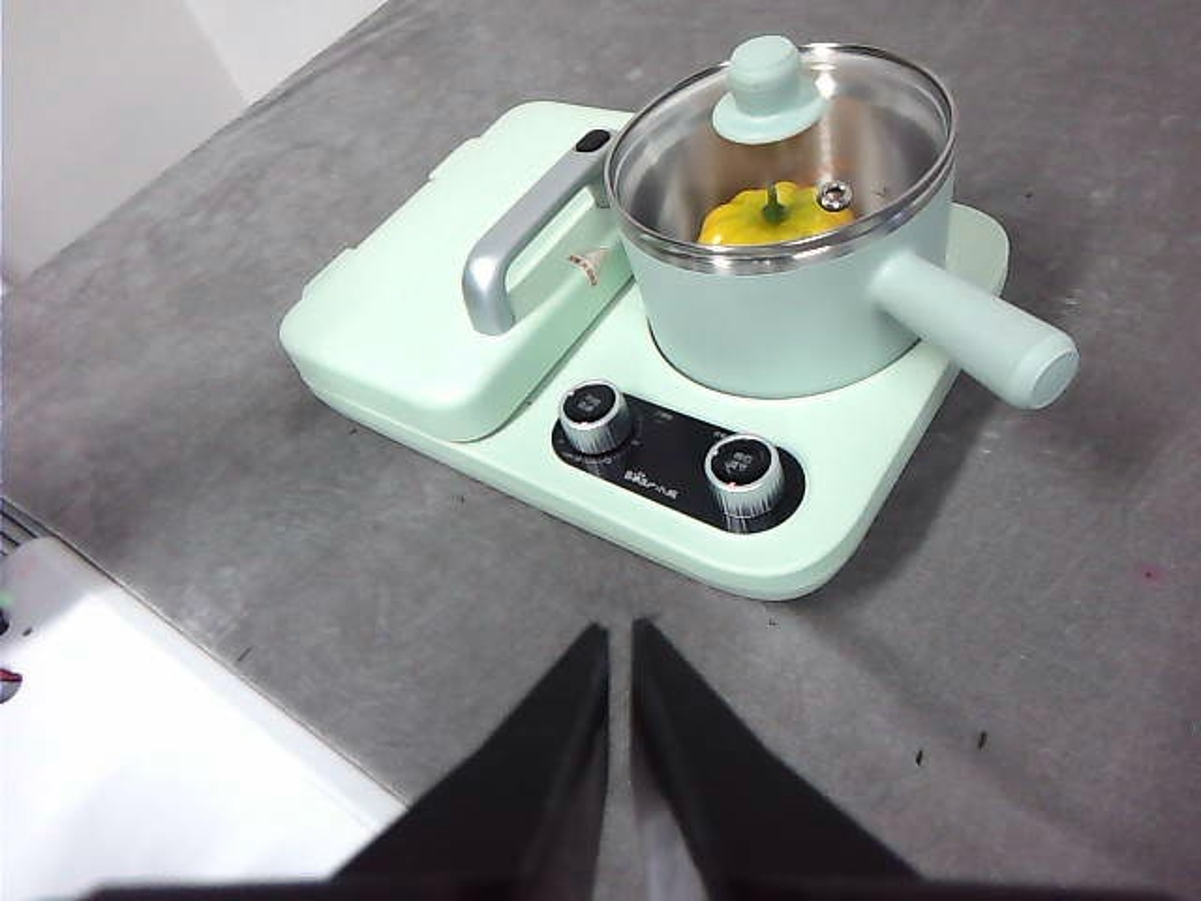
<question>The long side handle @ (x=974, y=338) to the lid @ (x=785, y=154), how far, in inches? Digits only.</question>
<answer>4.8</answer>
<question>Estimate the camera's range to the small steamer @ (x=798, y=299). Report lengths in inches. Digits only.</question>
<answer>14.1</answer>
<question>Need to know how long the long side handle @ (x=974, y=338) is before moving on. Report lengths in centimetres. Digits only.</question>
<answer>8.6</answer>
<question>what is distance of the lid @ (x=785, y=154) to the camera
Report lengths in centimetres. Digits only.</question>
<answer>38.1</answer>
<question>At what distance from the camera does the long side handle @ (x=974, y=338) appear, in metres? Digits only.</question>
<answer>0.326</answer>
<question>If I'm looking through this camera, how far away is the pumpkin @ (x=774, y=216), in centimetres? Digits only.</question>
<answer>39.8</answer>
